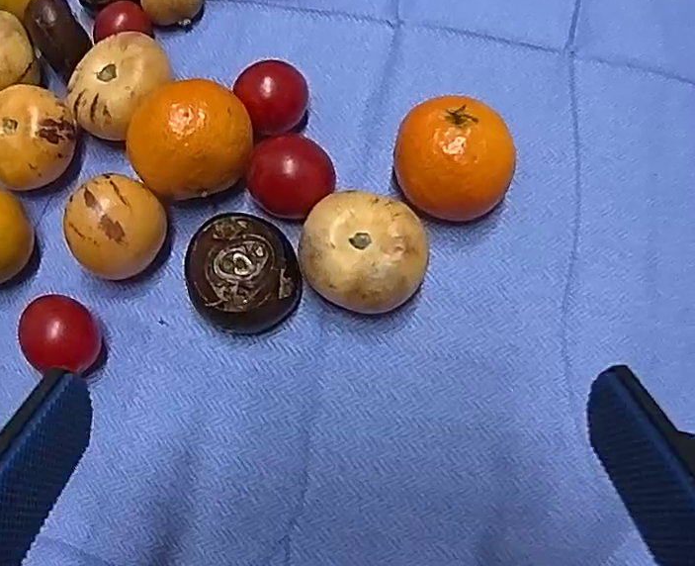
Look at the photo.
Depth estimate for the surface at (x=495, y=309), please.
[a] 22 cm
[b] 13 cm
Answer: [a] 22 cm
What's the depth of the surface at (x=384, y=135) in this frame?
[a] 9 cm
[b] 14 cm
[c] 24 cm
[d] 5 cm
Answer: [c] 24 cm
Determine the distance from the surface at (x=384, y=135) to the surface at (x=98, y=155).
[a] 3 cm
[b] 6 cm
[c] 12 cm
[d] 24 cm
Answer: [c] 12 cm
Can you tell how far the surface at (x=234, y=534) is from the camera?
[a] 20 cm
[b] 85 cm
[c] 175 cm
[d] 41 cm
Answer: [a] 20 cm
